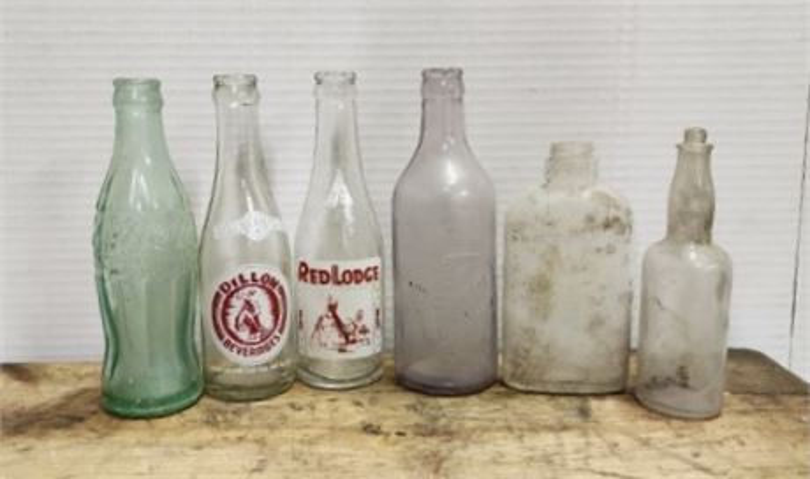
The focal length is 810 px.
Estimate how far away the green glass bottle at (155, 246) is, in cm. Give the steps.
Opposite edges: (140, 78), (151, 417)
Actual size: about 25.8 cm
Apparent size = sqrt((151 - 140)^2 + (417 - 78)^2) = 339 px
Depth = focal length * actual size / apparent size = 810 * 25.8 / 339 = 61.6 cm
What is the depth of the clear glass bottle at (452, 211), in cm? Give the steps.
Opposite edges: (446, 68), (444, 394)
Actual size: about 26.2 cm
Apparent size = sqrt((446 - 444)^2 + (394 - 68)^2) = 326 px
Depth = focal length * actual size / apparent size = 810 * 26.2 / 326 = 65.1 cm
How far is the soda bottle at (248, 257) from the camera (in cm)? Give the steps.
Opposite edges: (236, 73), (250, 401)
Actual size: about 26.0 cm
Apparent size = sqrt((250 - 236)^2 + (401 - 73)^2) = 328 px
Depth = focal length * actual size / apparent size = 810 * 26.0 / 328 = 64.2 cm
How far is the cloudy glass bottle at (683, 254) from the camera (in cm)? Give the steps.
Opposite edges: (698, 126), (677, 417)
Actual size: about 21.8 cm
Apparent size = sqrt((698 - 677)^2 + (417 - 126)^2) = 292 px
Depth = focal length * actual size / apparent size = 810 * 21.8 / 292 = 60.5 cm
